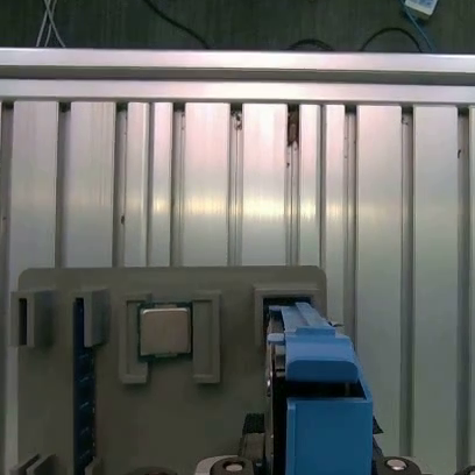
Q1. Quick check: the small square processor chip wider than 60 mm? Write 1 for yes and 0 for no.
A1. 0

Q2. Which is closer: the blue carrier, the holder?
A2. The blue carrier

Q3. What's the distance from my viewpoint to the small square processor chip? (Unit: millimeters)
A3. 298 mm

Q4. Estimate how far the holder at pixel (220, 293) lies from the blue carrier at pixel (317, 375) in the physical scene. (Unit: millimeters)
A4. 197 mm

